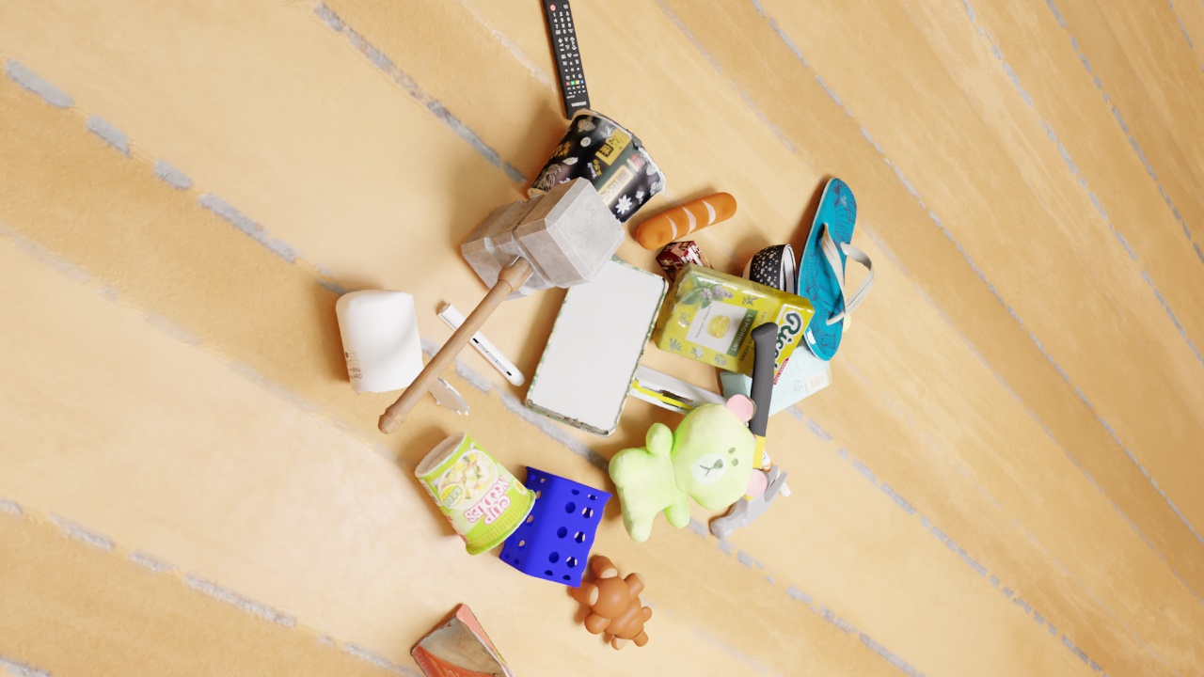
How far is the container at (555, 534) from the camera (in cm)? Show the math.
Edge pixels: (570, 479), (537, 578)
Real size ≈ 12.2 cm
Size in the image = √((570 − 537)² + (578 − 479)²) = 104 px
Focal length ≈ 860 px
Distance = focal length × real size / size in the image = 860 × 12.2 / 104 = 100.9 cm
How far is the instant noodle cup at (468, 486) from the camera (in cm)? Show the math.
Edge pixels: (430, 451), (512, 533)
Real size ≈ 12.8 cm
Size in the image = √((512 − 430)² + (533 − 451)²) = 116 px
Distance = focal length × real size / size in the image = 860 × 12.8 / 116 = 94.9 cm
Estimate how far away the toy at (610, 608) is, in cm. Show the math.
Edge pixels: (610, 559), (610, 645)
Real size ≈ 10.9 cm
Size in the image = 645 − 559 = 86 px
Distance = focal length × real size / size in the image = 860 × 10.9 / 86 = 109.0 cm
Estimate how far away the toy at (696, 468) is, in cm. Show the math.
Edge pixels: (617, 495), (756, 442)
Real size ≈ 18.7 cm
Size in the image = √((756 − 617)² + (495 − 442)²) = 149 px
Distance = focal length × real size / size in the image = 860 × 18.7 / 149 = 107.9 cm
